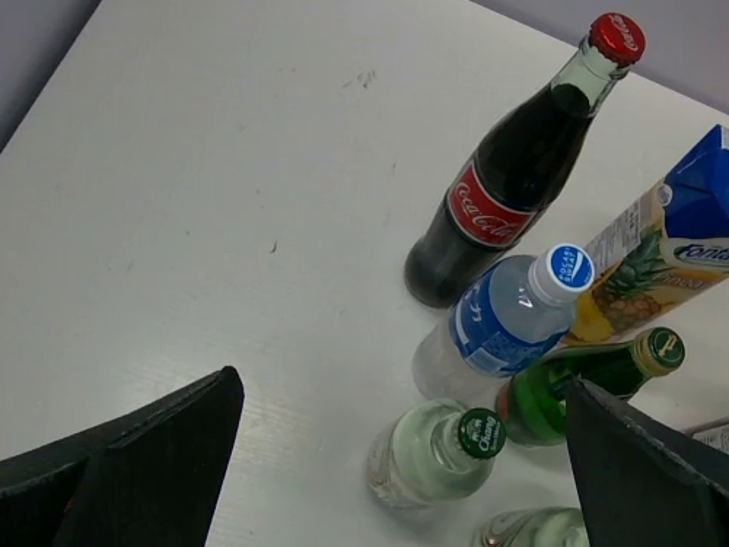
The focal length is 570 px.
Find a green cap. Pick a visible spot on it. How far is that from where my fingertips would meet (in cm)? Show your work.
Where the fingertips would meet: pixel (400, 388), depth ≈ 14.9 cm
Green cap: pixel (481, 433), depth ≈ 29.8 cm
Forward = object depth - fingertip depth = 29.8 - 14.9 = 14.9 cm
Right of the fingertips ≈ 3.6 cm
Down from the fingertips ≈ 4.2 cm
Total distance = sqrt(forward^2 + right^2 + down^2) = sqrt(14.9^2 + 3.6^2 + 4.2^2) = 15.9 cm
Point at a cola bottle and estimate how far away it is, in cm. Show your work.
Pixel: (518, 169)
Edges: (490, 130), (560, 190)
Span in pixels = sqrt((560 - 490)^2 + (190 - 130)^2) = 92 px
Real span ≈ 5.6 cm
Depth = focal length * real span / span in pixels = 570 * 5.6 / 92 = 34.7 cm
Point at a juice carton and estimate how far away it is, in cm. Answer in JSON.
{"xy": [728, 206], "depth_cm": 33.5}
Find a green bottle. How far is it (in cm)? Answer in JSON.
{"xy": [531, 400], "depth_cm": 42.5}
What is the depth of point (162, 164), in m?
0.48
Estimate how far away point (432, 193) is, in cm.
55.2
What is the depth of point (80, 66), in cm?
49.0
